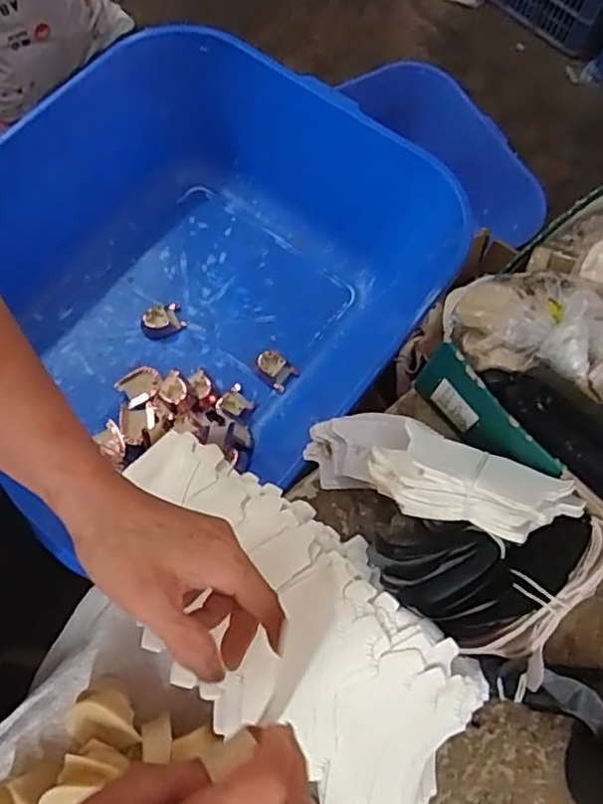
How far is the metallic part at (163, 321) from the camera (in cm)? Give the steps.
Opposite edges: (140, 324), (186, 324)
Physical size: about 6.0 cm
Size in the image = 186 - 140 = 46 px
Focal length: about 620 px
Distance from the camera = focal length * physical size / size in the image = 620 * 6.0 / 46 = 80.9 cm
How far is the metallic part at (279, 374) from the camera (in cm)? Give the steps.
Opposite edges: (259, 354), (289, 382)
Physical size: about 5.4 cm
Size in the image = sqrt((289 - 259)^2 + (382 - 354)^2) = 41 px
Distance from the camera = focal length * physical size / size in the image = 620 * 5.4 / 41 = 81.7 cm
